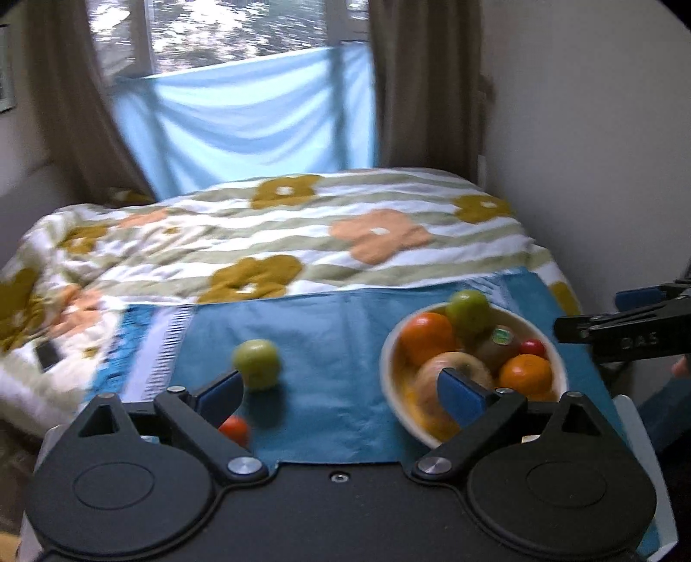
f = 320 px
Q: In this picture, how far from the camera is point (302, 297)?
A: 44.5 centimeters.
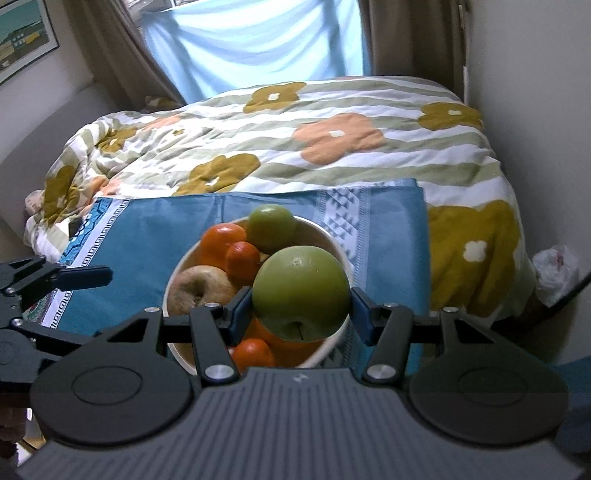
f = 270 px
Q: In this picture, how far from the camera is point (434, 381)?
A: 4.9 centimeters.
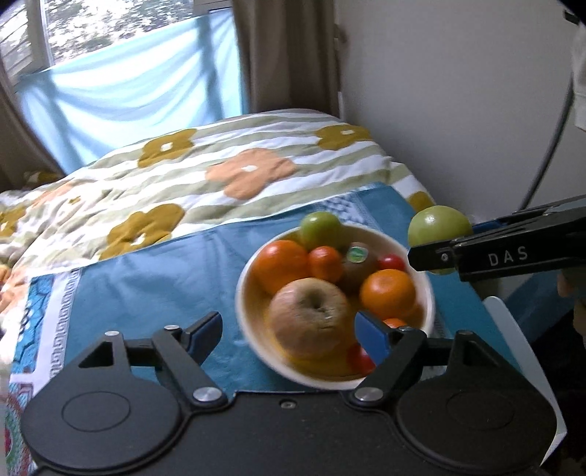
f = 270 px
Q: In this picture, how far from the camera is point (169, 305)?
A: 30.0 centimeters.
